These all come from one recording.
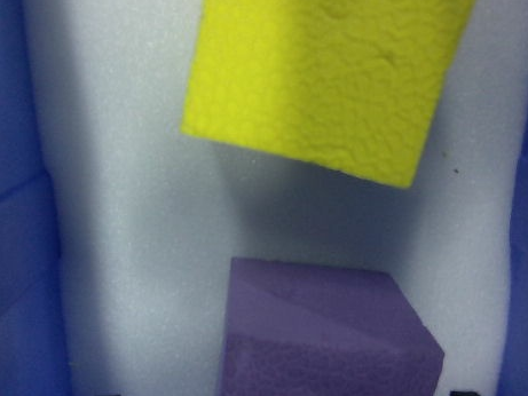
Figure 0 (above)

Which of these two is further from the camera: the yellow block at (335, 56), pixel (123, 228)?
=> pixel (123, 228)
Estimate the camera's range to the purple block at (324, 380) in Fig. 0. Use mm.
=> 145
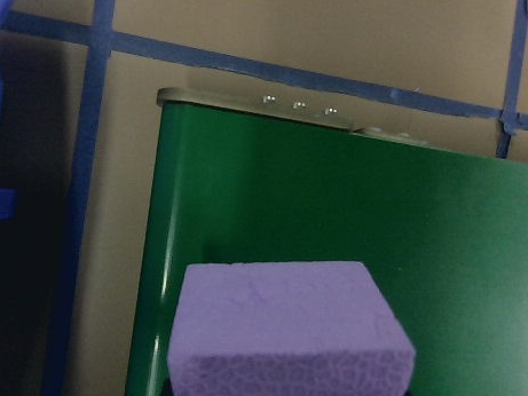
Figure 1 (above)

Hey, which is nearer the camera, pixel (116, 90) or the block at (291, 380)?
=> block at (291, 380)
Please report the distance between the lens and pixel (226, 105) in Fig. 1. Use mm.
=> 213
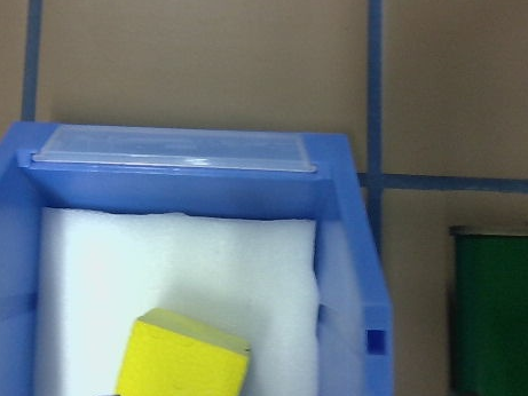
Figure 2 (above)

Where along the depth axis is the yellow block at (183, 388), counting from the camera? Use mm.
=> 255
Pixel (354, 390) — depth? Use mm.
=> 234
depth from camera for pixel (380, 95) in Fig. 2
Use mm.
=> 371
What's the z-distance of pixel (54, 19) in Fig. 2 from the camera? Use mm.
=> 367
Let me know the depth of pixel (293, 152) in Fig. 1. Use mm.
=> 222
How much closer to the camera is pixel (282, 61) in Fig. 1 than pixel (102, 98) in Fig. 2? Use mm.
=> 71
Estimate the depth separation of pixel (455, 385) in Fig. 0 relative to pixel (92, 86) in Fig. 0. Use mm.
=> 33
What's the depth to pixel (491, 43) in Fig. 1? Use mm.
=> 327
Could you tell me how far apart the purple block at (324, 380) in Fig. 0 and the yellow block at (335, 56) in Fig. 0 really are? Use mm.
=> 85
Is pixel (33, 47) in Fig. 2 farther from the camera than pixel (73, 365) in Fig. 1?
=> yes
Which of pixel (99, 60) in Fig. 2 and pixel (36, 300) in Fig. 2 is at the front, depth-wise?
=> pixel (36, 300) in Fig. 2
